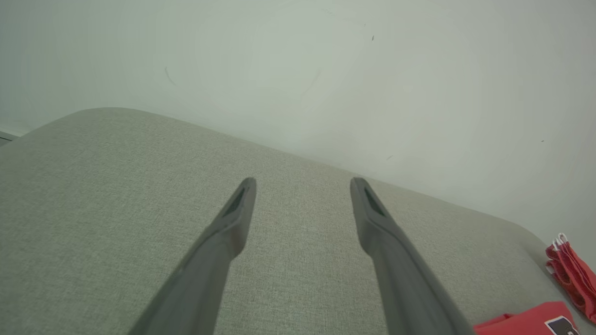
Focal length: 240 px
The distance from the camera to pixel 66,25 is 0.46 metres.
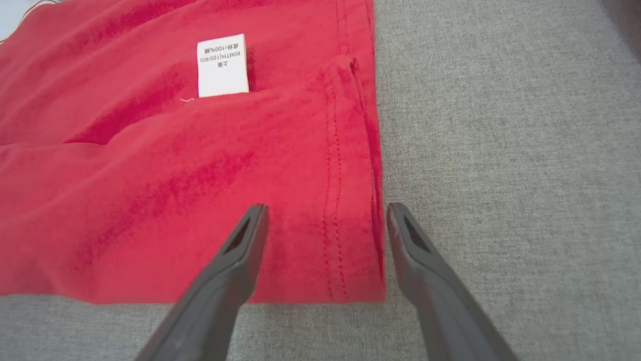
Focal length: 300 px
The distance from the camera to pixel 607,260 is 0.10 metres.
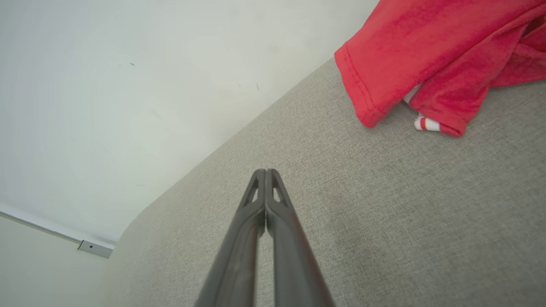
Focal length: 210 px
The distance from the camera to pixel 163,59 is 0.48 metres.
